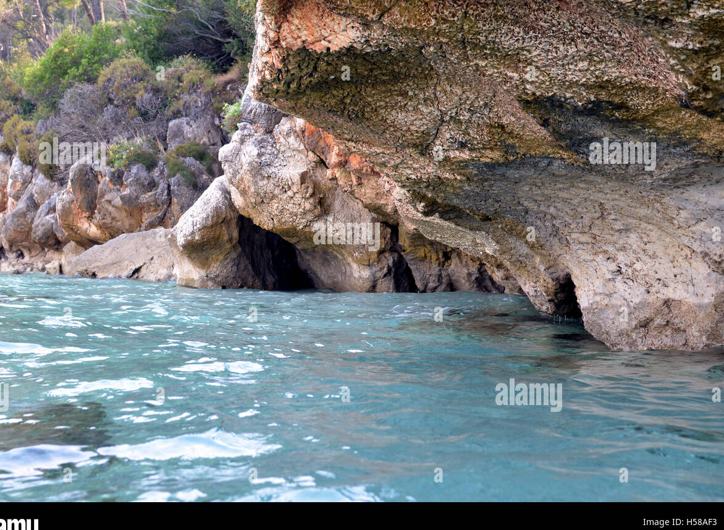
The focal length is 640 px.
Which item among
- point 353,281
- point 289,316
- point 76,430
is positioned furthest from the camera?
point 353,281

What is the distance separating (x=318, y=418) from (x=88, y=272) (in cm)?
1271

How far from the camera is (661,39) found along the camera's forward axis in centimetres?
360

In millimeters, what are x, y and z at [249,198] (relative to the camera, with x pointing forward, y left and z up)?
(10915, 1932, 1149)

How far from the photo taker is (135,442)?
3.21 m

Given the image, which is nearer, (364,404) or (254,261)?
(364,404)

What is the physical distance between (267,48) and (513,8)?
75.2 inches

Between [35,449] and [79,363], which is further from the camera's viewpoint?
[79,363]

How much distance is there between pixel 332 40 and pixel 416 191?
2300 millimetres

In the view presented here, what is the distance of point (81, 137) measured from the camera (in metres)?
18.9

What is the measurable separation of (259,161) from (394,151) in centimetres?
502

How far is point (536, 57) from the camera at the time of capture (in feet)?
14.1

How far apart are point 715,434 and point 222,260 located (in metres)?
9.45

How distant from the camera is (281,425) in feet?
11.5

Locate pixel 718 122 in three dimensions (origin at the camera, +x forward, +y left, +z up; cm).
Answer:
(424, -234, 93)

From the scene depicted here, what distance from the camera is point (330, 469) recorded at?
113 inches

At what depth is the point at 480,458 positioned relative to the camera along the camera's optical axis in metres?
3.02

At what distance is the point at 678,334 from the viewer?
18.7ft

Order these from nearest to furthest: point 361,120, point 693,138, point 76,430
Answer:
point 76,430 < point 693,138 < point 361,120

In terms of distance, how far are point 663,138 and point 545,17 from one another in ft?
4.26

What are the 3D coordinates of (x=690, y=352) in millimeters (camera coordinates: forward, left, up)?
(5462, -2778, -743)

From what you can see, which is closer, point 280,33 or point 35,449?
point 35,449

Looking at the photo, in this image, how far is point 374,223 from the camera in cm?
1086
